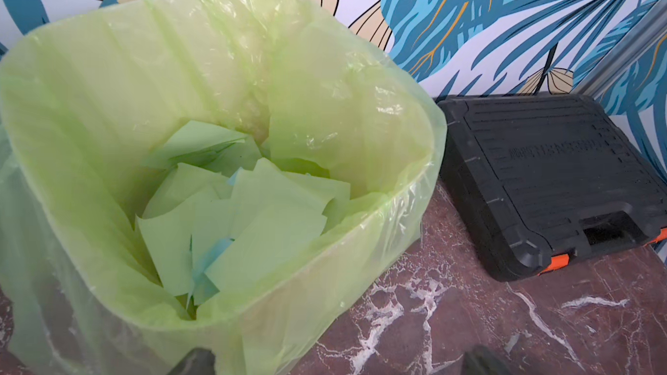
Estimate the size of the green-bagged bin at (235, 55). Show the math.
Real size ≈ 22.9 cm
Edge pixels: (26, 35), (327, 326)
Size in the image = √((327 - 26)² + (326 - 35)²) = 419 px
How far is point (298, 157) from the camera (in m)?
0.29
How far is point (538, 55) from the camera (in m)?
0.60
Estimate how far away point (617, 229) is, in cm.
51.8
